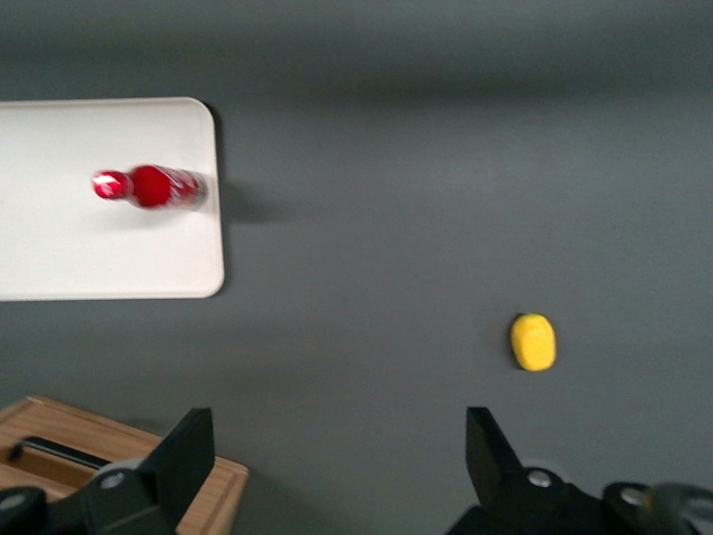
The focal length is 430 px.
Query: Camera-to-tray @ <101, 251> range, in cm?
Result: 59.3 cm
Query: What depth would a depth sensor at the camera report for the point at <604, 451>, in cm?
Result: 63.1 cm
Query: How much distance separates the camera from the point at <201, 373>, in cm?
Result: 61.9 cm
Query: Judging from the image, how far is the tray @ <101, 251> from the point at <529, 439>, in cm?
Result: 67.0 cm
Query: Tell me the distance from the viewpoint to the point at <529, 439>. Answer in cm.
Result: 62.9 cm
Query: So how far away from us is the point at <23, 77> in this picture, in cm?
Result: 56.0 cm
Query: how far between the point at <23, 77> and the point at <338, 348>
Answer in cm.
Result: 55.2 cm
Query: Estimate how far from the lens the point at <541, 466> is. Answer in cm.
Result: 63.6 cm
